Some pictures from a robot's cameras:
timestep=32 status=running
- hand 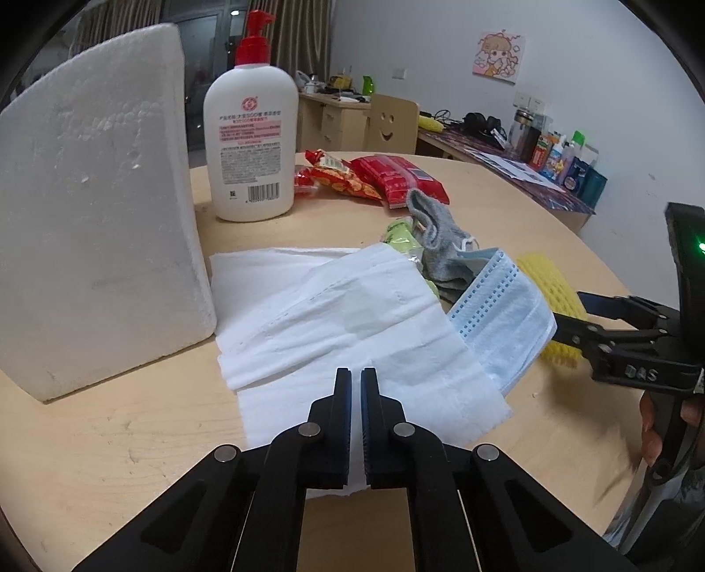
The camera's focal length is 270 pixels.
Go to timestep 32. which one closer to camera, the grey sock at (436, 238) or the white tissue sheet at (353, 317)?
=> It looks like the white tissue sheet is nearer.
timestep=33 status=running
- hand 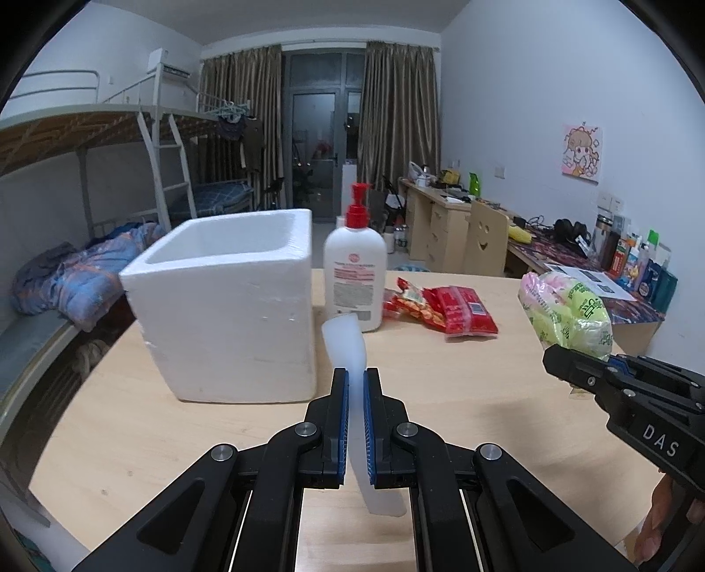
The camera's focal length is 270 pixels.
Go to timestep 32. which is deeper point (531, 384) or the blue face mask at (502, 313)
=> I'd go with point (531, 384).
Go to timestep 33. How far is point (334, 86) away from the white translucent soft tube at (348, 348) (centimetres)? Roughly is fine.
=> About 396 centimetres, straight-line.
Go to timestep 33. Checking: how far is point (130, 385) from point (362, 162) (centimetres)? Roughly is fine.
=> Estimated: 348 centimetres.
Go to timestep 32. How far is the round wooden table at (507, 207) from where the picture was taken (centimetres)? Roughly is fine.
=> Approximately 37 centimetres.
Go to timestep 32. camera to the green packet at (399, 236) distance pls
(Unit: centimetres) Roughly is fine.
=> Close to 16 centimetres.
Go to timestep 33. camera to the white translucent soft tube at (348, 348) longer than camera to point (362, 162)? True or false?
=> False
